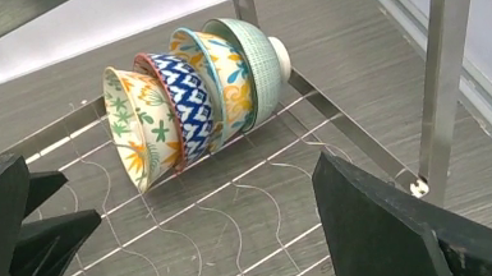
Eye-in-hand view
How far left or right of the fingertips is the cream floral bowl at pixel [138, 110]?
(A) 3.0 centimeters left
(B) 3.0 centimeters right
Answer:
(A) 3.0 centimeters left
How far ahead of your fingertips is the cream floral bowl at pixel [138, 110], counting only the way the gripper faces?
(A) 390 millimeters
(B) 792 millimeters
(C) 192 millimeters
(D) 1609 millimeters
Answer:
(C) 192 millimeters
